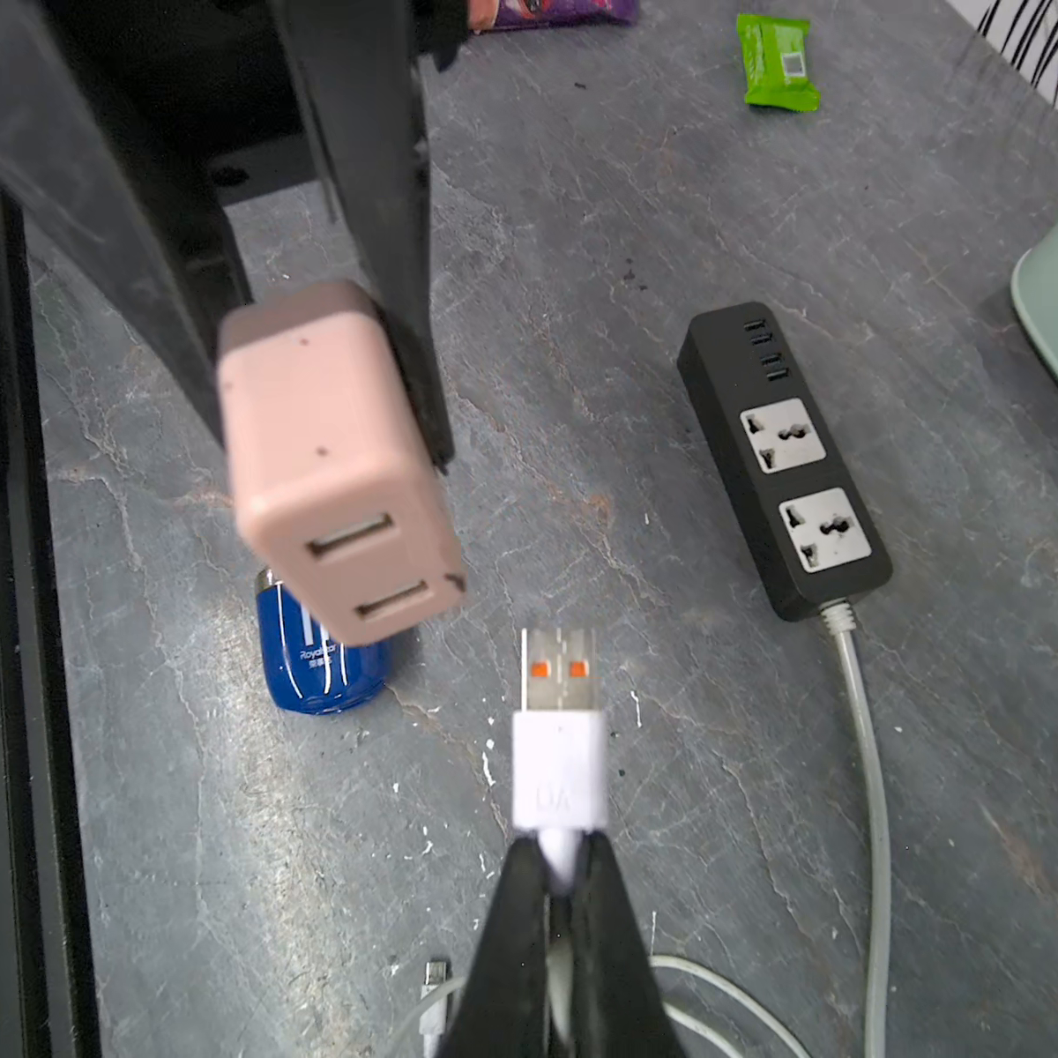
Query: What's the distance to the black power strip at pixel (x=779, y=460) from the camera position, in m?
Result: roughly 0.293 m
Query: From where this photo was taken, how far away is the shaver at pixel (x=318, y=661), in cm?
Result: roughly 25.4 cm
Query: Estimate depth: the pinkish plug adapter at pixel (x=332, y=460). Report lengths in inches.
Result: roughly 3.1 in
